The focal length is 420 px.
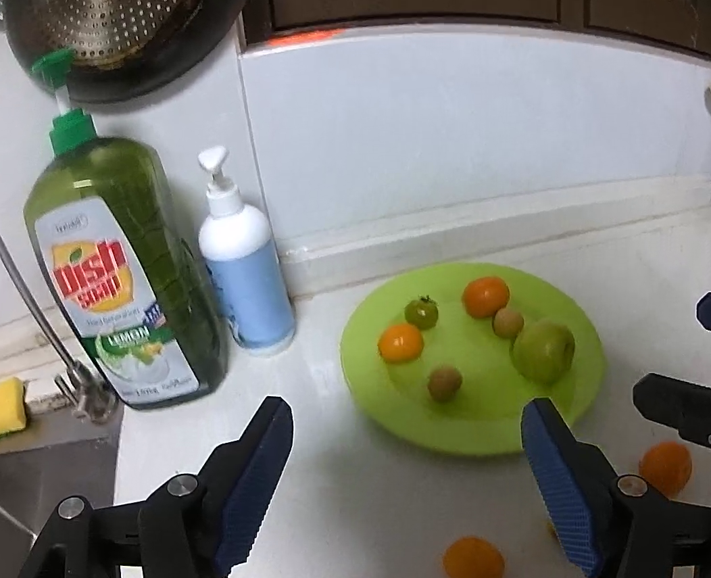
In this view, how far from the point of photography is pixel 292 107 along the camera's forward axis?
1.120ft

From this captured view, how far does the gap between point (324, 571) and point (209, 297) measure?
23.9 cm

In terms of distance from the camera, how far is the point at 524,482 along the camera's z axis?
24.5 centimetres

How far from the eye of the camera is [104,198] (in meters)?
0.22

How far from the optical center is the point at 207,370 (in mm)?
333

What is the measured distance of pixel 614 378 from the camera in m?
0.30

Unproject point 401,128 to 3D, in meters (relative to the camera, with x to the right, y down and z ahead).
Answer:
(0.042, -0.154, 0.377)

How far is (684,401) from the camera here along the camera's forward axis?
0.10 m

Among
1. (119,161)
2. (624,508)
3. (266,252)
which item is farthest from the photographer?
(266,252)

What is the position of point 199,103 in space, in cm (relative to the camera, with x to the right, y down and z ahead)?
(-13.9, -15.9, 31.8)

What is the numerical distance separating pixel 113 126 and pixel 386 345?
309mm

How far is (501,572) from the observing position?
0.607ft

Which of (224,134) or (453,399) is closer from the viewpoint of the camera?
(453,399)

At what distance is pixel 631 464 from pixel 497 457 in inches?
4.13

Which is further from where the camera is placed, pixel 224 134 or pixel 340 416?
pixel 224 134

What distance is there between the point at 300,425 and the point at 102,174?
0.23 m

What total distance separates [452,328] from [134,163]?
0.972 ft

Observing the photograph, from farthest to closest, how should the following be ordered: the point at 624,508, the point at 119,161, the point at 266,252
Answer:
the point at 266,252, the point at 119,161, the point at 624,508

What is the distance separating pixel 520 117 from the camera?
39.2 centimetres

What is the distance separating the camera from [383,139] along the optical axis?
1.245 feet

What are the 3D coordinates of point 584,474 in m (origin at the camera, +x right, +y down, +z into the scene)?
(0.048, 0.040, 0.073)

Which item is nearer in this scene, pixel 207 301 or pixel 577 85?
pixel 207 301

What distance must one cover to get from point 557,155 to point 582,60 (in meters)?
0.12
